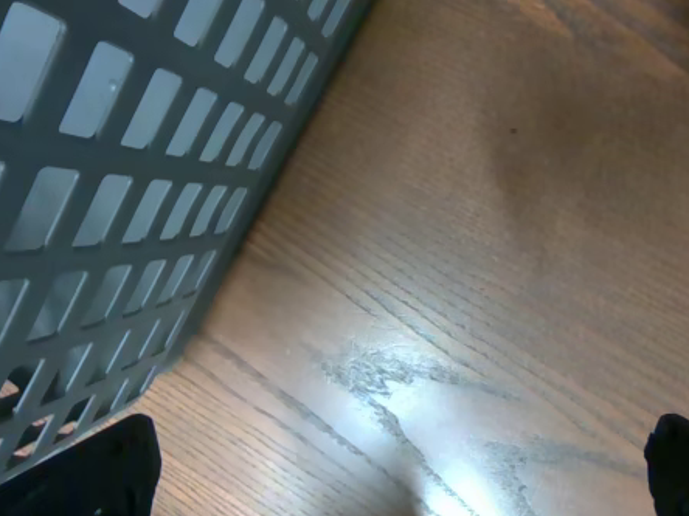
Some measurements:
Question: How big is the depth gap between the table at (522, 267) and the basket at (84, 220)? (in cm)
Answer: 9.8 centimeters.

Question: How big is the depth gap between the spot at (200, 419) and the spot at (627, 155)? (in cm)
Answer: 8.0 centimeters.

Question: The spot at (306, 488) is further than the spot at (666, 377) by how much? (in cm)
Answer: 6.3 centimeters.

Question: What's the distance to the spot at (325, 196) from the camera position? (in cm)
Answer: 29.4 centimeters.

